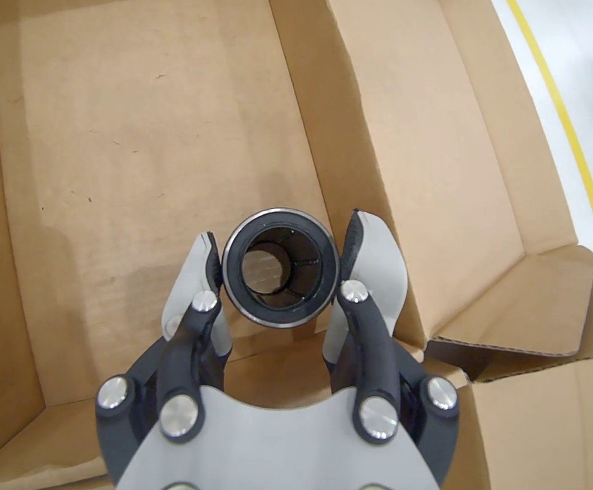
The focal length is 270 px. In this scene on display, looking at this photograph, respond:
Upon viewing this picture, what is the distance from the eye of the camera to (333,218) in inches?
7.42

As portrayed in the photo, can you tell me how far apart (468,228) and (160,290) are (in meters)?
0.21

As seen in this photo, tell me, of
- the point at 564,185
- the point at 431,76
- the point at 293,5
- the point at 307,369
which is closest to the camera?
the point at 307,369

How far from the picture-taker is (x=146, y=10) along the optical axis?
0.577ft

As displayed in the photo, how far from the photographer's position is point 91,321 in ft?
0.52

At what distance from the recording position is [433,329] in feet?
0.44

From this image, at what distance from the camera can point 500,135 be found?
25.6cm

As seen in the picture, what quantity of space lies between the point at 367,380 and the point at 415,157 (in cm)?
13.0

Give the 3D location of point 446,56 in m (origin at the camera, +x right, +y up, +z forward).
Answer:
(0.140, 0.175, 0.231)

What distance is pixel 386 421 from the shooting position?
0.188ft

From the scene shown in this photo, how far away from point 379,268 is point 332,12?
14.1 centimetres

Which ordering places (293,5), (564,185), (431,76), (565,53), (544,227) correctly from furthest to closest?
(565,53) → (564,185) → (544,227) → (431,76) → (293,5)

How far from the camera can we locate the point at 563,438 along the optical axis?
0.20 metres

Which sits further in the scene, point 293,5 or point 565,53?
point 565,53

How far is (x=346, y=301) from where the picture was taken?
3.42 inches

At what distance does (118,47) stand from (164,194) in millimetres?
112

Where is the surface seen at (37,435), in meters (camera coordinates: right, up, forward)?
(-0.128, -0.095, 0.121)

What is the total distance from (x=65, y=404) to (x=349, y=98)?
24.3cm

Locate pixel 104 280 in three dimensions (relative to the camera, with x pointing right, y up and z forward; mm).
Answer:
(-120, -22, 161)

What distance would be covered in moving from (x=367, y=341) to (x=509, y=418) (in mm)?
148

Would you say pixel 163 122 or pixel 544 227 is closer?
pixel 163 122

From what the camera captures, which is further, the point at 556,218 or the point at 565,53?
the point at 565,53

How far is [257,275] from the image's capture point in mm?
180
